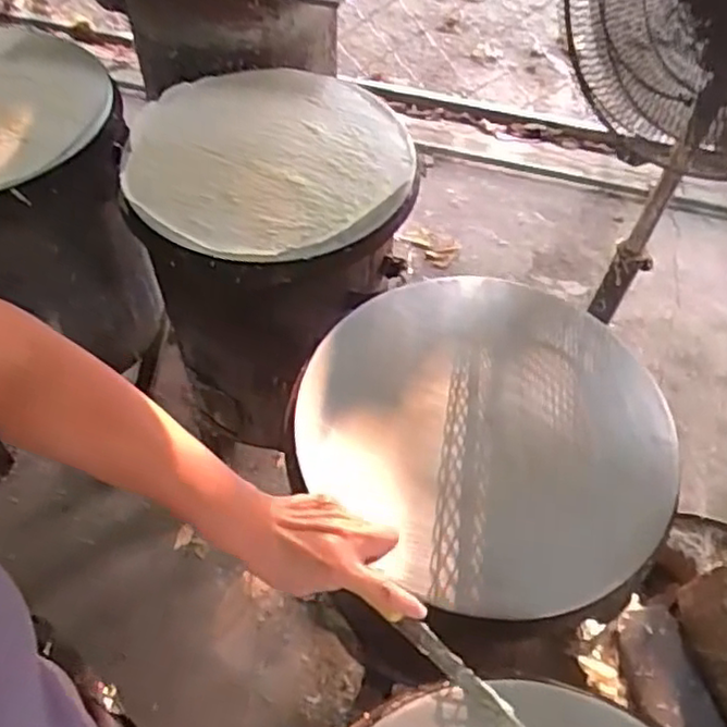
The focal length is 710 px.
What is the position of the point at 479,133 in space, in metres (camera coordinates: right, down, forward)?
(0.395, -0.785, 2.442)

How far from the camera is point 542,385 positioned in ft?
2.563

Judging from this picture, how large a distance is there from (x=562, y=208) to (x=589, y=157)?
0.299m

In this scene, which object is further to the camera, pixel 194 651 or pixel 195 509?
pixel 194 651

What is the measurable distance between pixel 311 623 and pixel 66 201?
924mm

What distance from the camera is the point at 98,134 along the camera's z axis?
109.3cm

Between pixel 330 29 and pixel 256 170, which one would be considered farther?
pixel 330 29

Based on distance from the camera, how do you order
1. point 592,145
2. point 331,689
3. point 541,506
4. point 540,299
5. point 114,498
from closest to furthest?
point 541,506 → point 540,299 → point 331,689 → point 114,498 → point 592,145

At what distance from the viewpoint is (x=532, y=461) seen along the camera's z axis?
744 mm

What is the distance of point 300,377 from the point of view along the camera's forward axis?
2.580 feet

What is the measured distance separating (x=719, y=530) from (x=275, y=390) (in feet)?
2.378

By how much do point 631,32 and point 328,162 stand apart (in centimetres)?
47.2

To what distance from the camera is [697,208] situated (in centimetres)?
219.5

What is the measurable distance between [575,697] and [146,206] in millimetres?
763

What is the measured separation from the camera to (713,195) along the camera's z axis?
2.271 metres

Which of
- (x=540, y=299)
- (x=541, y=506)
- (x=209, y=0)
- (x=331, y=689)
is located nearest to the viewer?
(x=541, y=506)

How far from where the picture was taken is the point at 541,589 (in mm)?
669

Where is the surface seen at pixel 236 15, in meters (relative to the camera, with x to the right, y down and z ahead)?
(-0.212, -0.580, 1.190)

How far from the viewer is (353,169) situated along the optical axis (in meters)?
1.010

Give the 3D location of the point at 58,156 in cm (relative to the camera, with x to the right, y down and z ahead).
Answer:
(-44.3, -30.1, 103.2)

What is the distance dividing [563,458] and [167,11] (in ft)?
3.289

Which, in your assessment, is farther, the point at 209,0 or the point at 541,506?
the point at 209,0

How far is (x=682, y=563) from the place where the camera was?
109.7 centimetres
